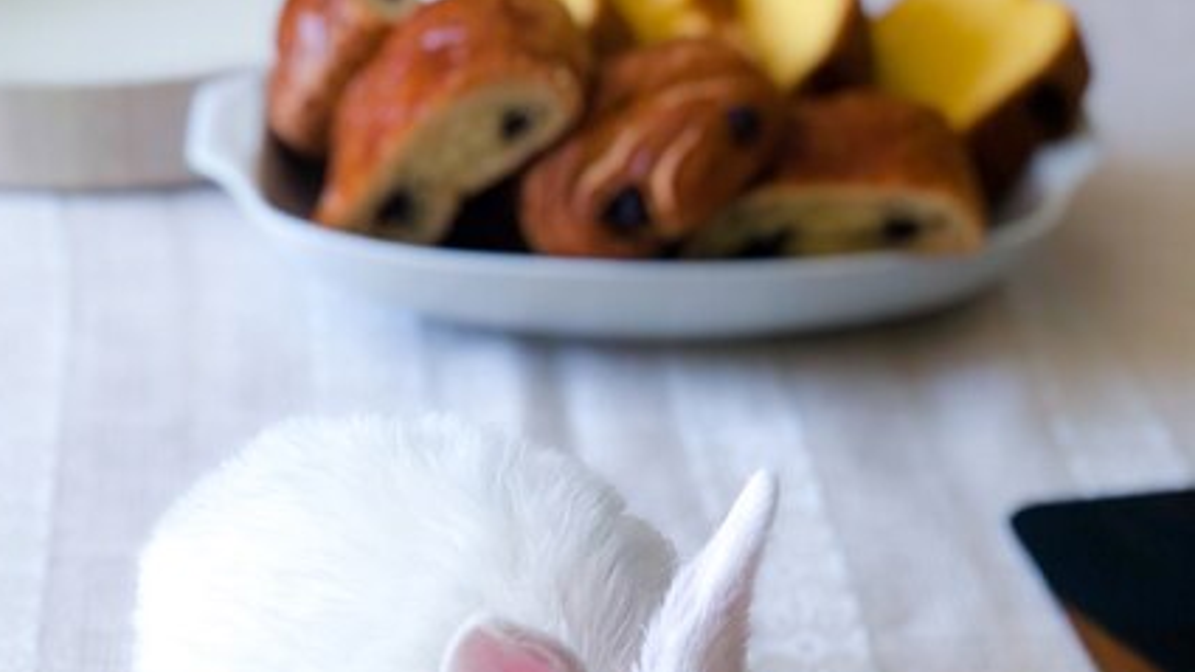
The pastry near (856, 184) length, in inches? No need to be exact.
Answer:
3 inches.
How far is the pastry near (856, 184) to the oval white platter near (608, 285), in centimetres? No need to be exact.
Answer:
8 centimetres.
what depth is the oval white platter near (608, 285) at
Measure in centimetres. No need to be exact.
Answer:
98 centimetres.
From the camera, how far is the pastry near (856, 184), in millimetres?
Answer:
976 millimetres.
